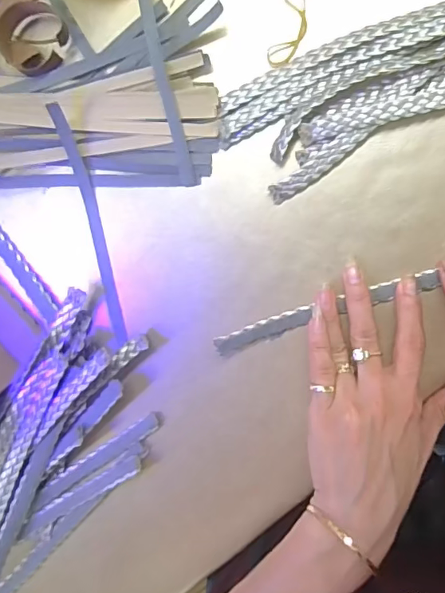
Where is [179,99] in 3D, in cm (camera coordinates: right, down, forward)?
(-2.9, -13.1, 30.6)

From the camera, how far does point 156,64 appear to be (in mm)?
299

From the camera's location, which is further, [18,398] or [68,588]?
[68,588]

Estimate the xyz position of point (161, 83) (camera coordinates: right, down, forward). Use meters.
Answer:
(-0.040, -0.140, 0.302)

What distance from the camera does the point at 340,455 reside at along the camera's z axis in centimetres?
29.0

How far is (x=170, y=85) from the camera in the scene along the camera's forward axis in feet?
0.99

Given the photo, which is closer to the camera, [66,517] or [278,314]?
[278,314]

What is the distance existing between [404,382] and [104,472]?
22.1 cm

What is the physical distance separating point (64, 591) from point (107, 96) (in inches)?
14.67

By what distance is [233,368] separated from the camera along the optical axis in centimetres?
34.4

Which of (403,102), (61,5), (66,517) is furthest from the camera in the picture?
(66,517)

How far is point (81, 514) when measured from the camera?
1.246 ft

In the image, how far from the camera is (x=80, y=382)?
328mm

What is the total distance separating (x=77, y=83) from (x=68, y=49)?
2.5 cm

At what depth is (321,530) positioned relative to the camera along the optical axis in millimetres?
291

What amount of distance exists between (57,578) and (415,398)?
1.002ft

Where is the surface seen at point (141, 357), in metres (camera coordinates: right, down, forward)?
(-0.056, 0.041, 0.343)

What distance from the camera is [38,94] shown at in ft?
1.03

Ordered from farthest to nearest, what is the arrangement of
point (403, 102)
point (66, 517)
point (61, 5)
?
point (66, 517)
point (61, 5)
point (403, 102)

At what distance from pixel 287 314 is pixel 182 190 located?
11.1 centimetres

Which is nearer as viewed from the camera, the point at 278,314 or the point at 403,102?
the point at 403,102

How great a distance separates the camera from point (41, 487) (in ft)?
1.21

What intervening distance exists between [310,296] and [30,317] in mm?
198
